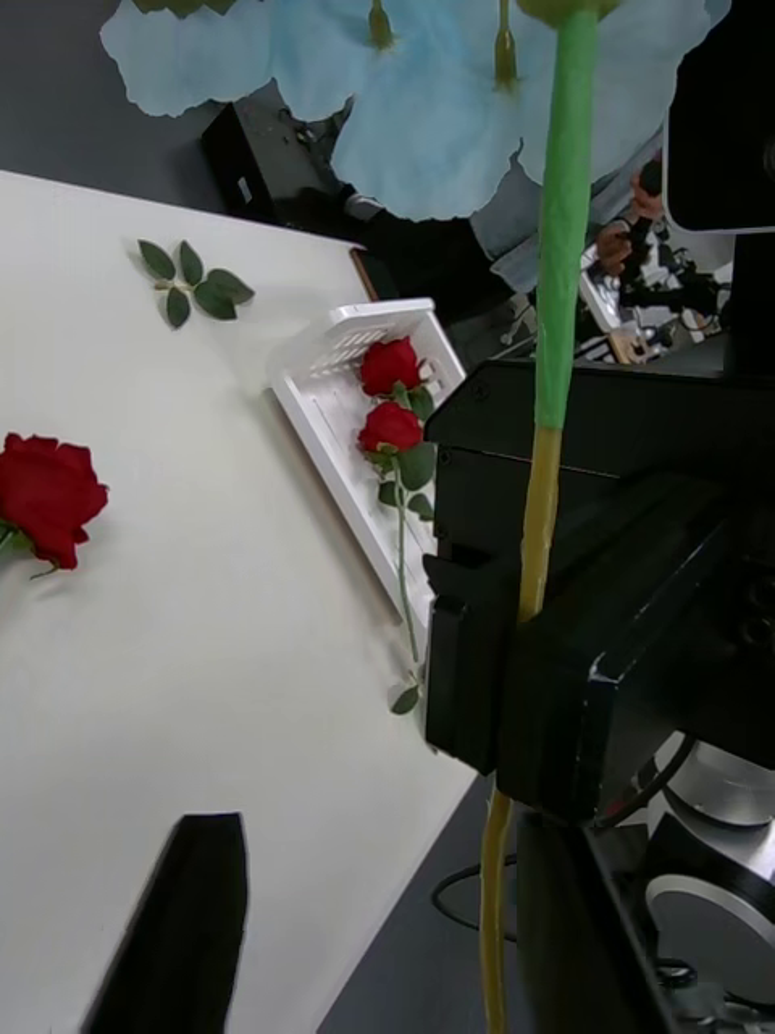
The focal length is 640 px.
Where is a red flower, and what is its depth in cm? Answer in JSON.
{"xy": [49, 493], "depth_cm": 39.5}
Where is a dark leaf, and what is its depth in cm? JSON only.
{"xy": [157, 260], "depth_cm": 63.0}
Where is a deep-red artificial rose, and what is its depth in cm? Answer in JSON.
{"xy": [396, 425], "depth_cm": 75.6}
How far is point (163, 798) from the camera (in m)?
0.443
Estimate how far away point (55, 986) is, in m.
0.355
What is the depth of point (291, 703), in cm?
56.4
